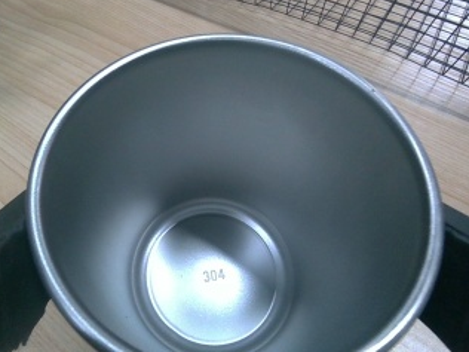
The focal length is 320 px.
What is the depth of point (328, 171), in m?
0.089
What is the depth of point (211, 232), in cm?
11.6
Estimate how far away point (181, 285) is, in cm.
10.5
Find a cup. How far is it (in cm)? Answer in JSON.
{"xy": [232, 180], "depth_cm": 11.0}
